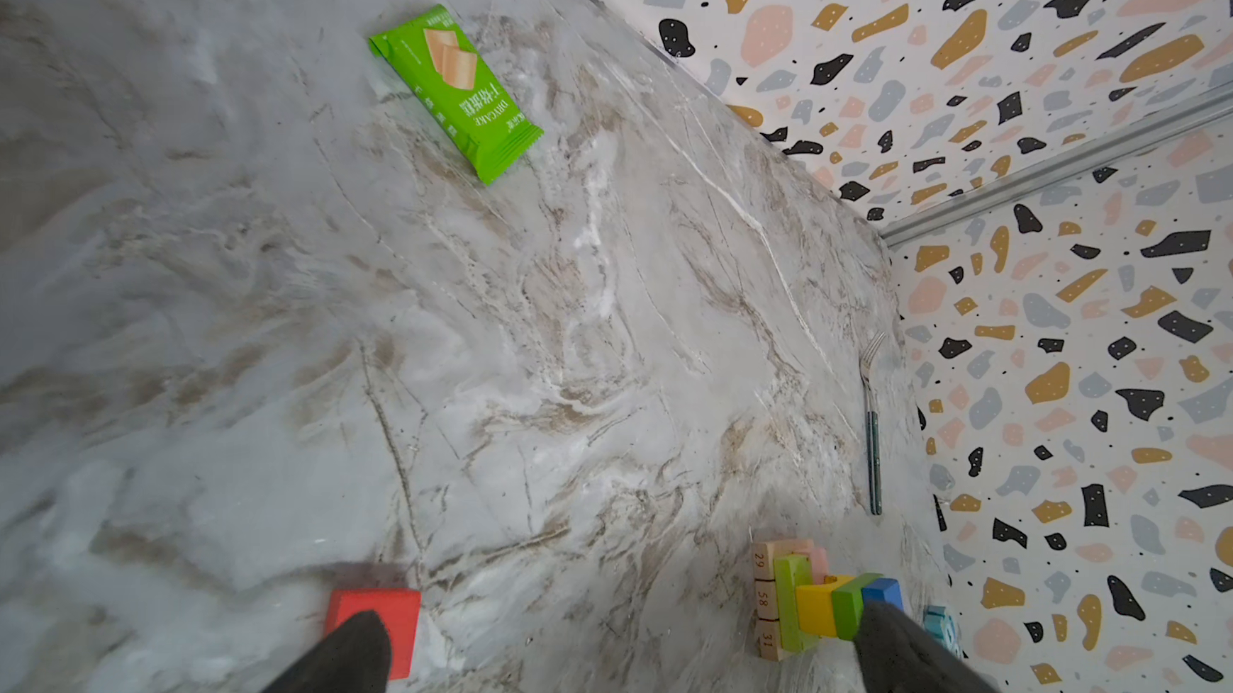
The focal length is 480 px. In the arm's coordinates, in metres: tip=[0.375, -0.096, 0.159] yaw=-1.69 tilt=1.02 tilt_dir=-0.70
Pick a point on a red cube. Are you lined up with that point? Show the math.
Red cube: at (395, 605)
Where the gripper would land, going straight down: (389, 595)
Offset right in the image ≈ 0.002 m
Offset up in the image ≈ -0.004 m
Image right, in the arm's axes = (cos(yaw), sin(yaw)) = (cos(-1.69), sin(-1.69)) = (-0.119, -0.993)
Image up, in the arm's axes = (-sin(yaw), cos(yaw)) = (0.993, -0.119)
Move = offset right × image right + offset up × image up = 0.002 × (-0.119, -0.993) + (-0.004) × (0.993, -0.119) = (-0.004, -0.002) m
Goal = tip + move = (0.375, -0.096) + (-0.004, -0.002) = (0.371, -0.098) m
Distance to move = √((-0.004)² + (-0.002)²) = 0.004 m
Lined up (within 0.02 m)? 0.004 < 0.02, so yes
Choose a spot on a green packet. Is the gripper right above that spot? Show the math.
Green packet: at (429, 50)
Where the gripper would land, going straight down: (389, 595)
Offset right in the image ≈ -0.018 m (measured in the arm's xy plane; from this camera angle, the point appears right of the landing spot)
Offset up in the image ≈ 0.248 m
Image right, in the arm's axes = (cos(yaw), sin(yaw)) = (cos(-1.69), sin(-1.69)) = (-0.119, -0.993)
Image up, in the arm's axes = (-sin(yaw), cos(yaw)) = (0.993, -0.119)
Move = offset right × image right + offset up × image up = -0.018 × (-0.119, -0.993) + 0.248 × (0.993, -0.119) = (0.248, -0.012) m
Goal = tip + move = (0.375, -0.096) + (0.248, -0.012) = (0.623, -0.108) m
Distance to move = √(0.248² + (-0.012)²) = 0.248 m
Lined up (within 0.02 m)? 0.248 ≥ 0.02, so no
